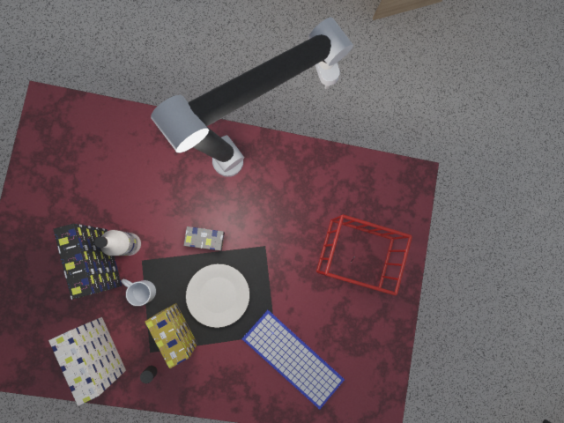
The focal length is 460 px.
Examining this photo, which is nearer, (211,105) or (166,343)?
(211,105)

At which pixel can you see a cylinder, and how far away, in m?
[148, 374], 1.479 m

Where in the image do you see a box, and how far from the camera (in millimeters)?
(172, 335), 1355 millimeters

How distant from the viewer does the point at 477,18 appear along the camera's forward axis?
8.022ft

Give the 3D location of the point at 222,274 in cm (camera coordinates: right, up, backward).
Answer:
(-20.2, -21.5, -158.1)

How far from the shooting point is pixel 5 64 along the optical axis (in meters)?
2.25

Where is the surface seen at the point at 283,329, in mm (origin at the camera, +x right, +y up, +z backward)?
(5, -401, -1569)

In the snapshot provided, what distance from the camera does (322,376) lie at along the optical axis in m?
1.57

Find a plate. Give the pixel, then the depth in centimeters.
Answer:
(218,295), 157.8 centimeters

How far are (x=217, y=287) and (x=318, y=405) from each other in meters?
0.53

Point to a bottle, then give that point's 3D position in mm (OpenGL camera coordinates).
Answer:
[118,243], at (-473, -93, -1365)

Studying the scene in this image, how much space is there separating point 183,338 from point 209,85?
1355 mm

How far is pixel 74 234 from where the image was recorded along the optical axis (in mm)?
1279

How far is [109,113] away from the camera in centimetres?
161.4

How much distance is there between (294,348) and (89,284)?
27.14 inches

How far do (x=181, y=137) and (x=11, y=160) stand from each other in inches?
37.44

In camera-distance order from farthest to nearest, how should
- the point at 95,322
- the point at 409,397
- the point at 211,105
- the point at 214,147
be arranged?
the point at 409,397
the point at 95,322
the point at 214,147
the point at 211,105

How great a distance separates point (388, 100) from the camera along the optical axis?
93.25 inches

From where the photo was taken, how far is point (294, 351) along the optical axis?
156.6 cm

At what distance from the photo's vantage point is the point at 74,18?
2.30 meters
